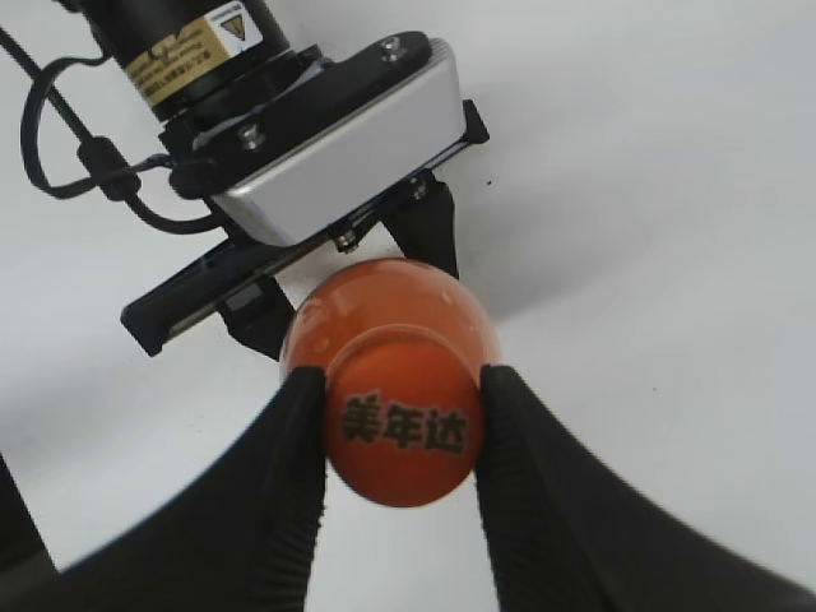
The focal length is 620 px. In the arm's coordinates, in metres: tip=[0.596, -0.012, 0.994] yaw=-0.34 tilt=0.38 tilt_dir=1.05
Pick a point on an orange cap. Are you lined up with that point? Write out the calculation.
Orange cap: at (402, 427)
Where the gripper would land: (405, 415)
Error right in the image ≈ -0.002 m
Error up in the image ≈ 0.003 m
Image right, in the arm's axes = (cos(yaw), sin(yaw)) = (cos(-0.34), sin(-0.34)) = (0.943, -0.333)
Image up, in the arm's axes = (-sin(yaw), cos(yaw)) = (0.333, 0.943)
Move = error right × image right + error up × image up = -0.002 × (0.943, -0.333) + 0.003 × (0.333, 0.943) = (-0.001, 0.003) m
Goal = tip + move = (0.596, -0.012) + (-0.001, 0.003) = (0.595, -0.009) m
Distance to move = √((-0.001)² + 0.003²) = 0.003 m
Lined up (within 0.02 m)? 0.003 < 0.02, so yes
